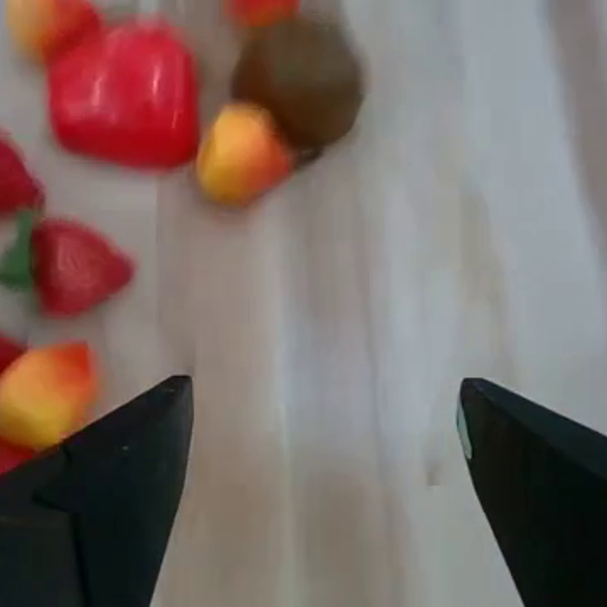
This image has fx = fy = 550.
**Does the brown fruit @ (299, 75) stretch wider than 20 millimetres? Write 1 for yes and 0 for no.**
1

